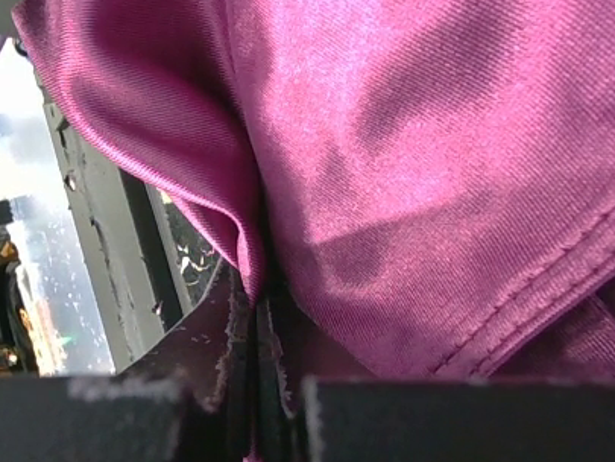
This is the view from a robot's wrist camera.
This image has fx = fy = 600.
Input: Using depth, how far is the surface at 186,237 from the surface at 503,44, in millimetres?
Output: about 160 millimetres
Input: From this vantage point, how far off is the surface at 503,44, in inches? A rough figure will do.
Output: about 3 inches
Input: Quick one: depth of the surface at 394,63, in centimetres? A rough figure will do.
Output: about 9 centimetres
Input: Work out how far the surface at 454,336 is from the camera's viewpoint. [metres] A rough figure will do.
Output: about 0.09 metres
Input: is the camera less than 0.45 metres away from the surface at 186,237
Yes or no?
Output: yes
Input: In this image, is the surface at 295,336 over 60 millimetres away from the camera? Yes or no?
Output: yes
